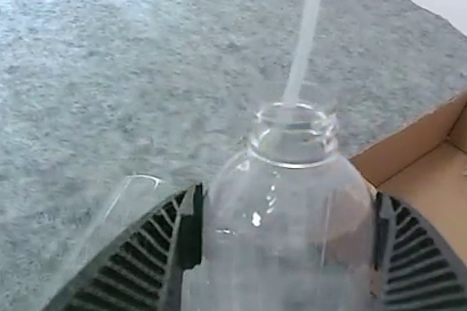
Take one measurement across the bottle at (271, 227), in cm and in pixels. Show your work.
Physical span ≈ 4.0 cm
Opposite edges: (203, 225), (372, 232)
Span in pixels = √((372 − 203)² + (232 − 225)²) = 169 px
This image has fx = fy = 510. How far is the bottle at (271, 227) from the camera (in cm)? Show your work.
Distance from the camera = focal length × physical span / span in pixels = 510 × 4.0 / 169 = 12.1 cm
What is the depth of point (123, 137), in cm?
30.9
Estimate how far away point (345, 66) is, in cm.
43.0
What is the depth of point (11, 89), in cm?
32.3
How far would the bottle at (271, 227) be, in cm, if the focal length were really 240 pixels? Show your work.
Distance from the camera = focal length × physical span / span in pixels = 240 × 4.0 / 169 = 5.7 cm
